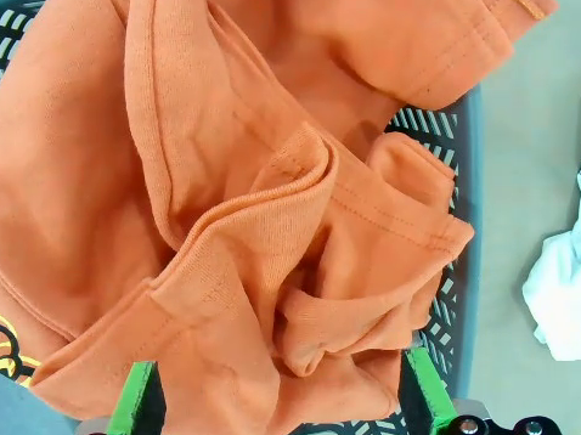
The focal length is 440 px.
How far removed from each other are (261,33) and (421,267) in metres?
0.116

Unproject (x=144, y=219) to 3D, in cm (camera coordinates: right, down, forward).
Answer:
(-5.2, 0.1, 15.0)

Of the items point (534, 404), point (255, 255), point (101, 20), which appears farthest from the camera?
point (534, 404)

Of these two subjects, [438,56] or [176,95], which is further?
[438,56]

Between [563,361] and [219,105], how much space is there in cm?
47.7

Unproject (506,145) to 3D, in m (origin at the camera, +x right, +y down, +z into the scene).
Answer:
(0.175, -0.059, 0.325)

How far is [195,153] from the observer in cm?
13.5

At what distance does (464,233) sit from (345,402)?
0.103 m

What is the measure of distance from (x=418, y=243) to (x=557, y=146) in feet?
0.830

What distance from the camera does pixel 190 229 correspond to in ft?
0.471

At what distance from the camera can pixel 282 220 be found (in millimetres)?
141

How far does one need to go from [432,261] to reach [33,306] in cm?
15.5

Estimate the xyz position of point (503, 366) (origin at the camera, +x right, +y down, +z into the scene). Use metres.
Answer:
(0.219, 0.151, 0.396)

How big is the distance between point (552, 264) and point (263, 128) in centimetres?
31.9

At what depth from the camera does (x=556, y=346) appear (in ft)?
1.204

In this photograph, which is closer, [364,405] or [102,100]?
[102,100]

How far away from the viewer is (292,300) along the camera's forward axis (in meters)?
0.158

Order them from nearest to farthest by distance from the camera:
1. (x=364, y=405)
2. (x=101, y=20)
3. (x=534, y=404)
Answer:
(x=101, y=20)
(x=364, y=405)
(x=534, y=404)

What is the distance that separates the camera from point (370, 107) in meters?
0.214

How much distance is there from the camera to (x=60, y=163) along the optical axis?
0.416 feet

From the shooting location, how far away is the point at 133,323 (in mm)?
146

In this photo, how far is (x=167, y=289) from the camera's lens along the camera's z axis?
141 mm

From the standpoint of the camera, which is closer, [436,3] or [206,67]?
[206,67]
